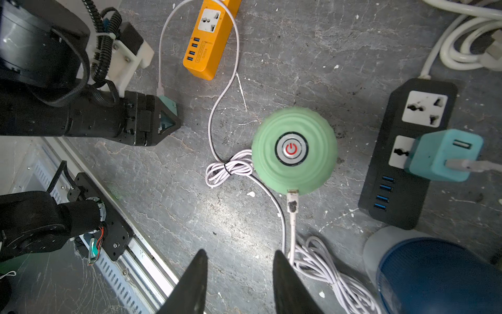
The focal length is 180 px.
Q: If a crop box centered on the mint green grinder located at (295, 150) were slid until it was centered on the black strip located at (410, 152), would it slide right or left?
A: right
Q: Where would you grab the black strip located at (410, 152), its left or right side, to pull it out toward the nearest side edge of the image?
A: right
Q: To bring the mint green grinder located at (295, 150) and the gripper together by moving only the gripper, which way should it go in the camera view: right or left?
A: right
